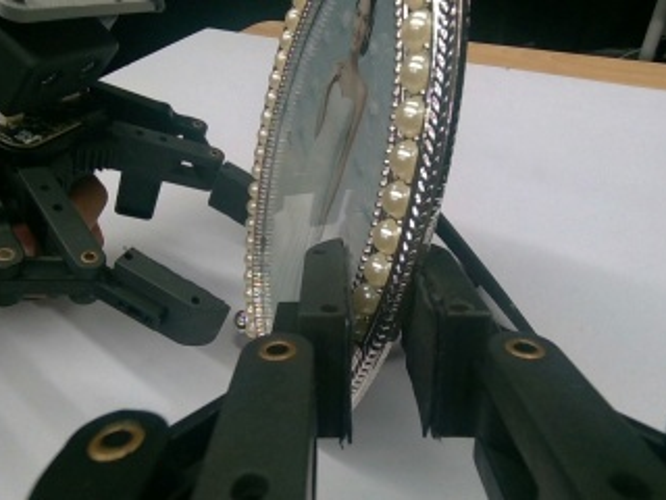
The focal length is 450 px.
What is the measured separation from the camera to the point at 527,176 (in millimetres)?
283

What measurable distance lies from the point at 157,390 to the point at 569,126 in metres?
0.311

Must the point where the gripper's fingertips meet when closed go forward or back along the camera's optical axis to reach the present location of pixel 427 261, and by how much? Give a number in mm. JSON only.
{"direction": "back", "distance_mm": 19}

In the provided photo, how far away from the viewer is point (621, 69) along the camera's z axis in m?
0.400

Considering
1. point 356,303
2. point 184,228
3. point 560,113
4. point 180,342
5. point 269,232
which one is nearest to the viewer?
point 356,303

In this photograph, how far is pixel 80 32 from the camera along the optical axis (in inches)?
6.60

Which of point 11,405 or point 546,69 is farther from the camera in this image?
point 546,69

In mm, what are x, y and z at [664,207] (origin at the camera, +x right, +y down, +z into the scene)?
(184, -24, 248)

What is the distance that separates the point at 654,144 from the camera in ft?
0.952

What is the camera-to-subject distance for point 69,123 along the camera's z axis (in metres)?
0.180

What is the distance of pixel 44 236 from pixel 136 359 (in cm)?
8.4

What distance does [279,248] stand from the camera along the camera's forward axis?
0.179 metres

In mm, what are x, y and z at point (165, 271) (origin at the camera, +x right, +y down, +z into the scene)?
(-58, 8, 157)

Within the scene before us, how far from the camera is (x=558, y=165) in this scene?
0.941ft

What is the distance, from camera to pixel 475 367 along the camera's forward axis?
0.076m

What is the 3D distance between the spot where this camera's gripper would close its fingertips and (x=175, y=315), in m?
0.081

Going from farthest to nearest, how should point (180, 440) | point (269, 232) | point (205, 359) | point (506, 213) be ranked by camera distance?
point (506, 213) → point (205, 359) → point (269, 232) → point (180, 440)

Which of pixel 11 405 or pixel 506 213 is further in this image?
pixel 506 213

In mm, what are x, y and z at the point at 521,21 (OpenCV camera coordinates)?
(629, -762, 1497)

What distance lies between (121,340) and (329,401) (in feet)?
0.615

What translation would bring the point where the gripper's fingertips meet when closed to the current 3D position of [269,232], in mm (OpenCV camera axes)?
(-36, -14, 76)

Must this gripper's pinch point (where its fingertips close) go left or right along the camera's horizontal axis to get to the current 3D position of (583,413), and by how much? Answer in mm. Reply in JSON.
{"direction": "right", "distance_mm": 21}

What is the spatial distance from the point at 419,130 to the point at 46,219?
13.3 cm

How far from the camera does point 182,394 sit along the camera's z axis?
0.201m

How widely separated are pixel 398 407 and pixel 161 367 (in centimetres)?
11.2

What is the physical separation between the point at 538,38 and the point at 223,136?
150.8 centimetres

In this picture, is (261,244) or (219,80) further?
(219,80)
